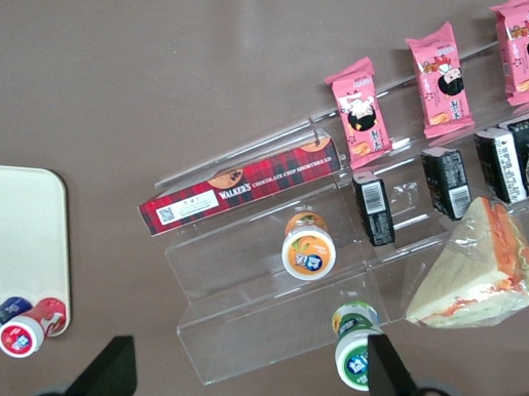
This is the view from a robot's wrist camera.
the sandwich located at <484, 278> depth estimate: 32.2 cm.
the sandwich located at <484, 278> measured width: 9.4 cm.
